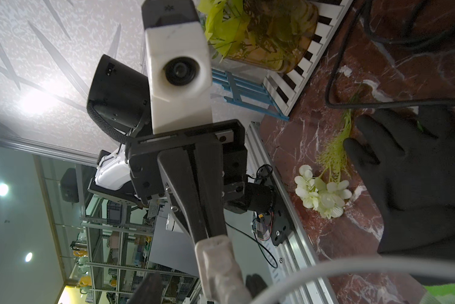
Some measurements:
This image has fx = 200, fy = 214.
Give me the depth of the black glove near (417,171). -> 8.6 in
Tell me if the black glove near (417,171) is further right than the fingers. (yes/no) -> yes
